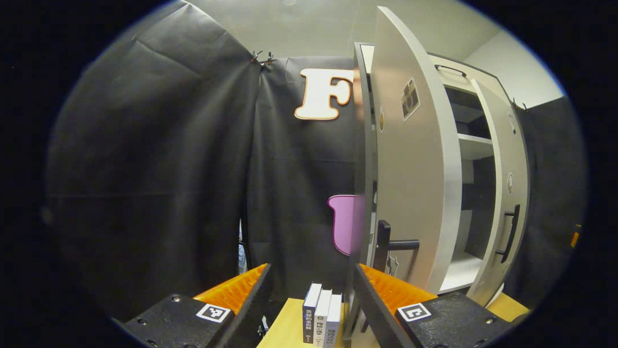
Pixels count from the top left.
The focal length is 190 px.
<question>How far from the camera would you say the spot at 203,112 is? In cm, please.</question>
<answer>around 45.0 cm</answer>
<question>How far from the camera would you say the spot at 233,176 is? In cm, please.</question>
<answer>around 59.3 cm</answer>
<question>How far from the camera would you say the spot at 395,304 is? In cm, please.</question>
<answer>around 6.8 cm</answer>
